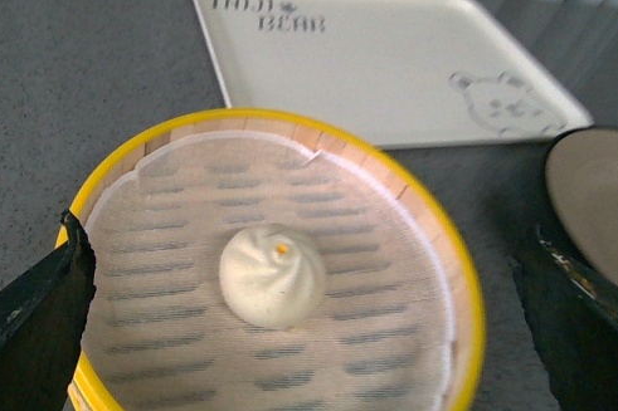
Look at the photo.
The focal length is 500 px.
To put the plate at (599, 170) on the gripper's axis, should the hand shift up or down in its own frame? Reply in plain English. It's down.
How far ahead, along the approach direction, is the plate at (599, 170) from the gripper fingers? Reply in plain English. Around 27.4 cm to go.
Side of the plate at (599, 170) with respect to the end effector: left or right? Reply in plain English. From what I can see, right.
